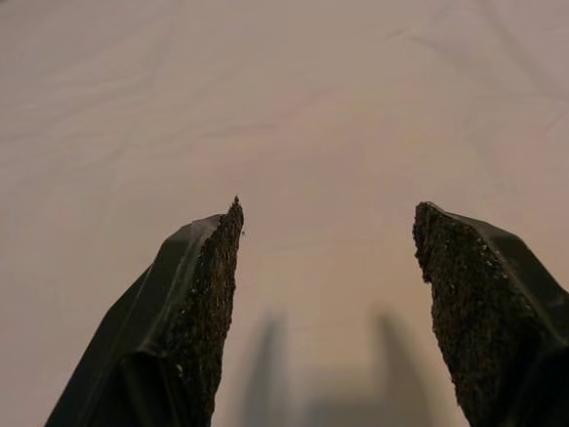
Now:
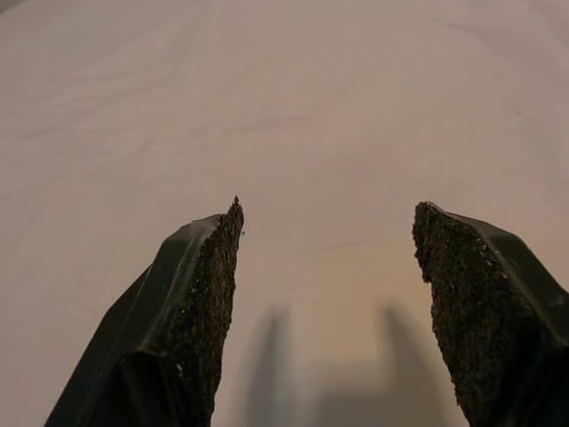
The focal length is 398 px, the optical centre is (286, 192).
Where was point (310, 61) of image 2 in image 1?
[283, 69]
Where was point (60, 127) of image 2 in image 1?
[40, 129]
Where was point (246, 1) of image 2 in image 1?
[224, 10]
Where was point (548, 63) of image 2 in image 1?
[496, 76]
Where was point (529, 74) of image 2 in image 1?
[479, 86]
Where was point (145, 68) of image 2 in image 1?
[125, 73]
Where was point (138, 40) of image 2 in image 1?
[117, 45]
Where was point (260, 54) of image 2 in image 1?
[235, 61]
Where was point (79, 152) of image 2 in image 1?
[59, 154]
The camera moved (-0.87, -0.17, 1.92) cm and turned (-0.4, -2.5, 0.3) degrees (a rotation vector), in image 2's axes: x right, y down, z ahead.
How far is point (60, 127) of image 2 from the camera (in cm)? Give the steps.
Match in image 1: (40, 129)
Lens distortion: small
With the camera's turn undone = (40, 129) rotated by (0.4, 2.5, -0.3) degrees = (63, 129)
Shift in x = 63 - 60 = 3 px, too small to triangulate
Estimated depth ≈ 35.1 cm
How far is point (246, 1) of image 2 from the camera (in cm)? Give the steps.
Match in image 1: (224, 10)
Lens distortion: small
With the camera's turn undone = (224, 10) rotated by (0.4, 2.5, -0.3) degrees = (241, 8)
Shift in y = 8 - 1 = 7 px, too small to triangulate
Estimated depth ≈ 44.6 cm
